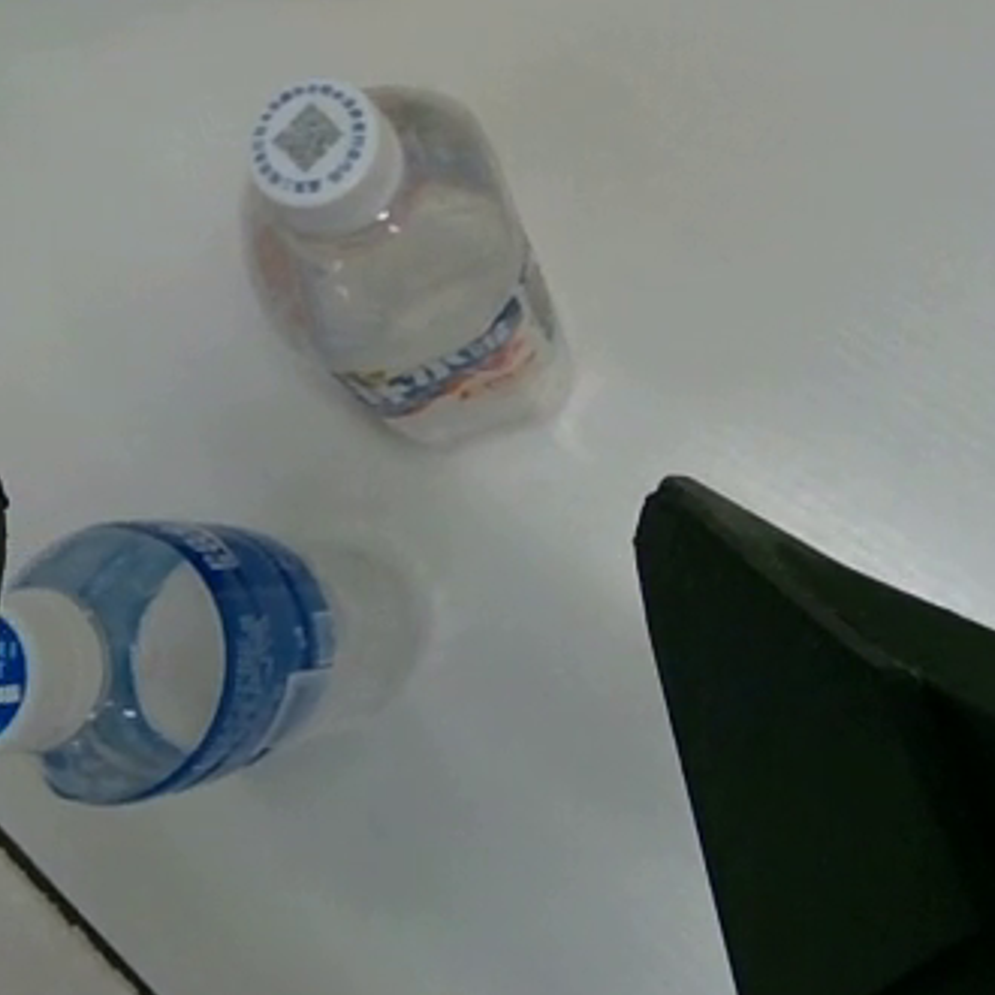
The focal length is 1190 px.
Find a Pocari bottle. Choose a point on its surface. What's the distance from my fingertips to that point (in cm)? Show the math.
Where the fingertips would meet: at (319, 504), depth ≈ 14.9 cm
Pocari bottle: at (161, 649), depth ≈ 24.8 cm
Forward = object depth - fingertip depth = 24.8 - 14.9 = 9.9 cm
Right of the fingertips ≈ -3.5 cm
Down from the fingertips ≈ 4.5 cm
Total distance = √(forward² + right² + down²) = √(9.9² + (-3.5)² + 4.5²) = 11.4 cm
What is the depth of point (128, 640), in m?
0.24
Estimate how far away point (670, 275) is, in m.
0.41
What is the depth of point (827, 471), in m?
0.38
